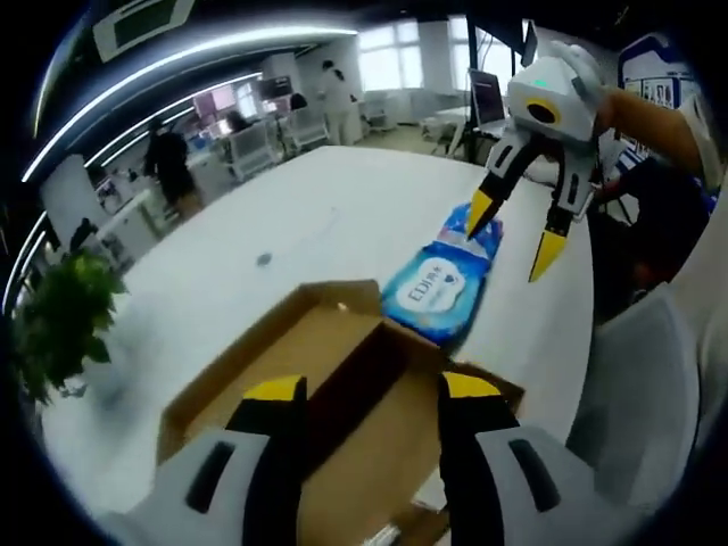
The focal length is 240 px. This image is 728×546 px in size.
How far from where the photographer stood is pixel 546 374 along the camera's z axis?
230 mm

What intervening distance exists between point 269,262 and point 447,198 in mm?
440

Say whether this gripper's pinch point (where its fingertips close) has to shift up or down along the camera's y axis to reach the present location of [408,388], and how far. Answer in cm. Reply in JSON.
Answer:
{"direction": "down", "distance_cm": 8.6}

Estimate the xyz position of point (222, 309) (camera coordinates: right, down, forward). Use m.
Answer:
(-0.277, 0.071, 0.377)

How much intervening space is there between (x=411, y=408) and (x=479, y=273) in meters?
0.21

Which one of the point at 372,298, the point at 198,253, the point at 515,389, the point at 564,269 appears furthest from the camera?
the point at 198,253

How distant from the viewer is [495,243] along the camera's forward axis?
0.38 metres

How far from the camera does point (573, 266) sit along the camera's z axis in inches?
13.70

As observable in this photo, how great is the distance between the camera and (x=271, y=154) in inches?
91.21

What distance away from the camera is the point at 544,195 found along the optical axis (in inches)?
21.43

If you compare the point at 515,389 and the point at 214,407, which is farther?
the point at 214,407

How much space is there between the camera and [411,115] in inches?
161.27

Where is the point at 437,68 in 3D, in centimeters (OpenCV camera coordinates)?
(121.8, -382.7, 321.3)

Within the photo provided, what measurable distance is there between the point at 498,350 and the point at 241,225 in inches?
26.17

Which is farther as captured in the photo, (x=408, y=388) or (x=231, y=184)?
(x=231, y=184)

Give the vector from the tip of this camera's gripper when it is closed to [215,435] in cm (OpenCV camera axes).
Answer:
(-4.5, -0.1, -7.6)

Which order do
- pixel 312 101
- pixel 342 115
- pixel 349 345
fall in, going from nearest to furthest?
pixel 349 345, pixel 312 101, pixel 342 115

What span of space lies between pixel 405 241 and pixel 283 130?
11.711ft

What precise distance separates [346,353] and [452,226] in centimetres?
28.2

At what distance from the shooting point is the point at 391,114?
405.8cm

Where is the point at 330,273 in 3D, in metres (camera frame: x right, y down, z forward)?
(-0.073, 0.004, 0.412)

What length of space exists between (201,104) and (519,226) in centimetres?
341.0

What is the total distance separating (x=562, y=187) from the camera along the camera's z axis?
14.4 cm

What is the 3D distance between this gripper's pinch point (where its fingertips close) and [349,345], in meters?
0.10

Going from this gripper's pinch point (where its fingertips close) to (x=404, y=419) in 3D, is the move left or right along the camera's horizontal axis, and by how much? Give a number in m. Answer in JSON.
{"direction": "right", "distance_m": 0.037}

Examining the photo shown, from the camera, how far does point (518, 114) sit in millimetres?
140

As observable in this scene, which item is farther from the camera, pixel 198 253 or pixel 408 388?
pixel 198 253
